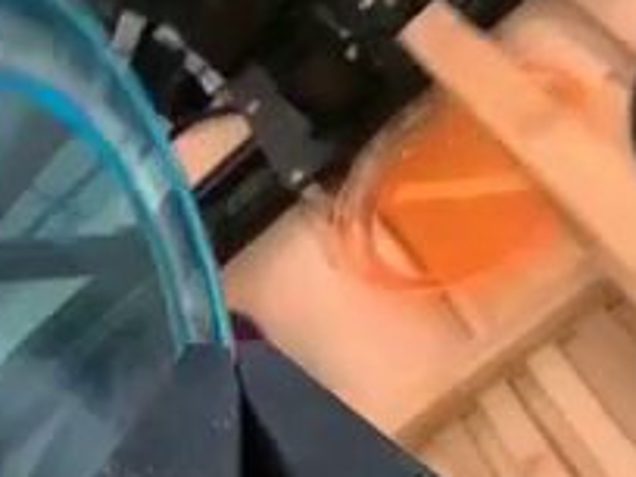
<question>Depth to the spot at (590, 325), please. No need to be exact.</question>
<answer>~469mm</answer>
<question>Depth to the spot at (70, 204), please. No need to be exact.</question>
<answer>~148mm</answer>
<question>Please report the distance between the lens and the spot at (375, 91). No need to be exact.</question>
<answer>~644mm</answer>
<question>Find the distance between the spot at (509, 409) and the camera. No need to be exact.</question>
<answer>~467mm</answer>
